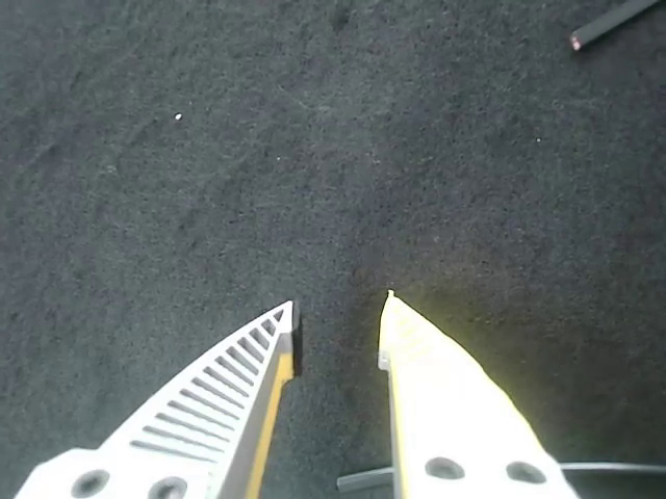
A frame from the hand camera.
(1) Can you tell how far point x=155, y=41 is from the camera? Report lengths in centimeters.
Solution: I'd say 17 cm.
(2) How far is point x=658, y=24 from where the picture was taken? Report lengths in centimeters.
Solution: Around 13 cm.
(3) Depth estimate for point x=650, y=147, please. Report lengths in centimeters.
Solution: About 13 cm from the camera.
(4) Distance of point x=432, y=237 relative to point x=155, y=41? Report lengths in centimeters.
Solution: 12 cm or so.
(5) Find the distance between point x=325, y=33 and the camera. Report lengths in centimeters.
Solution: Around 15 cm.
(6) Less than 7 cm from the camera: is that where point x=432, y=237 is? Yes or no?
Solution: No.
